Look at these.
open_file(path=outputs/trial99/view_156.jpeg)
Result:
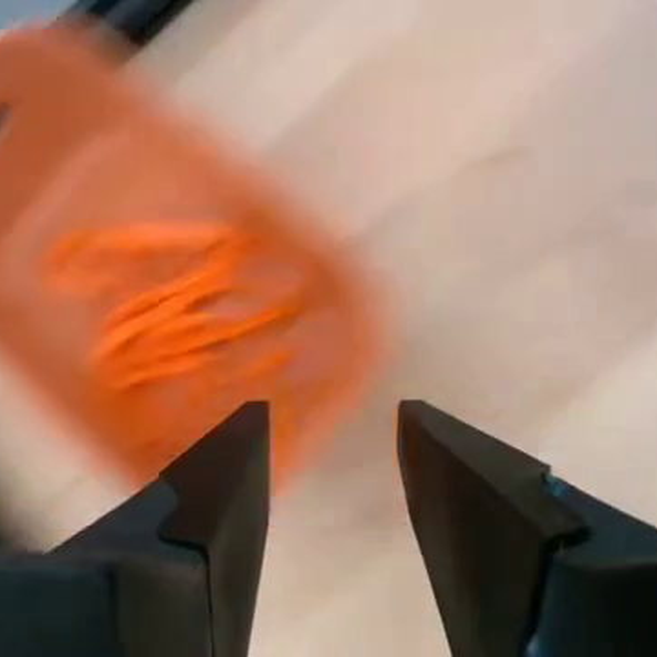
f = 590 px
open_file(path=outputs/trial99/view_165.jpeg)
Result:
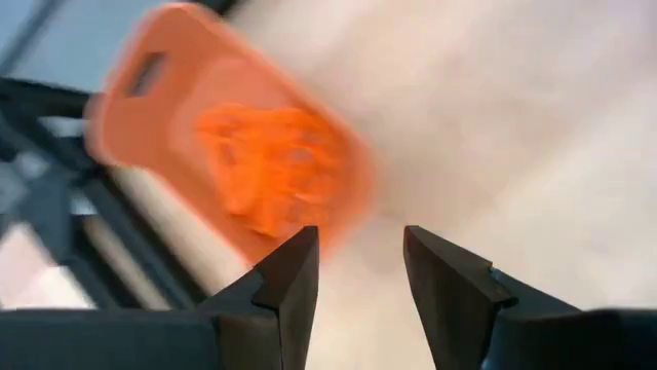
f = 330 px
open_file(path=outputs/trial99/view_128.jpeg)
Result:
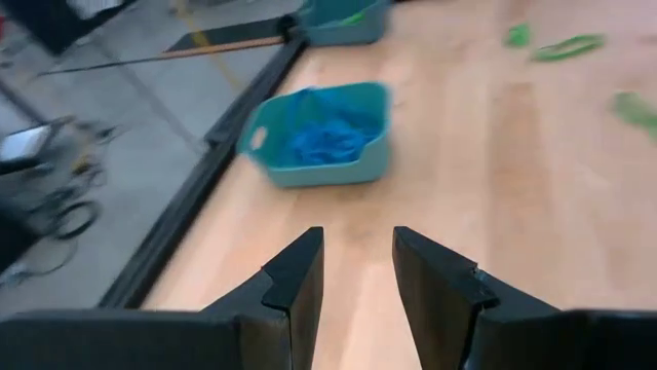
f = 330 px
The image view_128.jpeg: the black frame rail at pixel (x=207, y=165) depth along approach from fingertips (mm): 309
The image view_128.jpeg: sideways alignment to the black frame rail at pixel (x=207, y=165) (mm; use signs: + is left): 169
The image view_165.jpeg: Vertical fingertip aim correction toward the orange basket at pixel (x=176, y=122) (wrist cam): up
